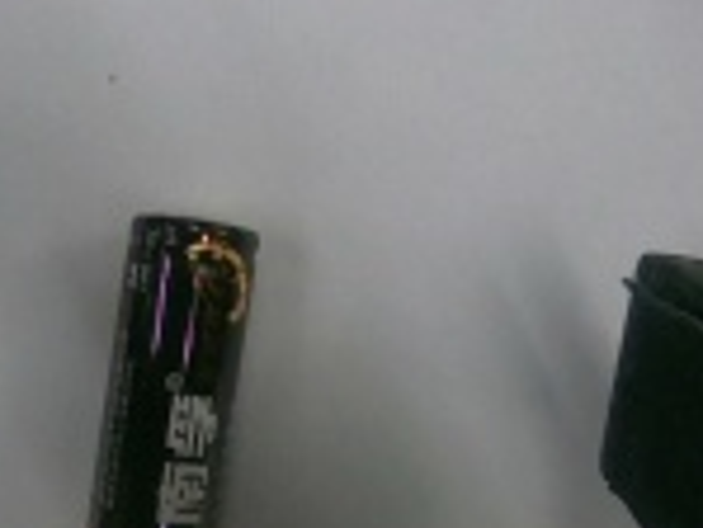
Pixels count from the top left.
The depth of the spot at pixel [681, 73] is 120 mm.
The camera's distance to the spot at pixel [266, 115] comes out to 118 mm.
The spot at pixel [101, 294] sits 117 mm from the camera.
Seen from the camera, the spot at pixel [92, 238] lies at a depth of 117 mm.
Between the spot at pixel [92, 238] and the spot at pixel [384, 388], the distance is 38 mm.
